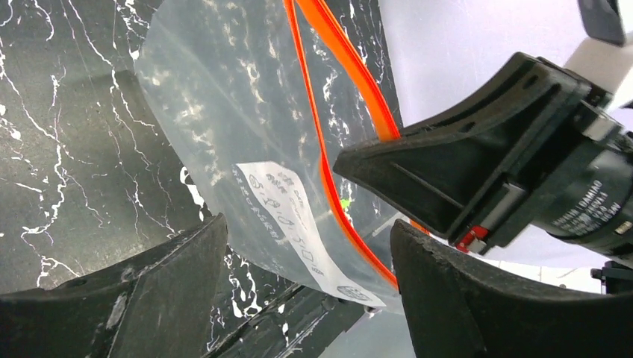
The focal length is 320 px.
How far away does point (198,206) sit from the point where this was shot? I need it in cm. 37.8
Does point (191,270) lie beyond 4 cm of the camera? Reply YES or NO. YES
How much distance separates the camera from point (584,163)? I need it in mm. 137
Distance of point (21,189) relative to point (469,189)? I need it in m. 0.338
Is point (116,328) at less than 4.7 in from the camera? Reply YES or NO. YES
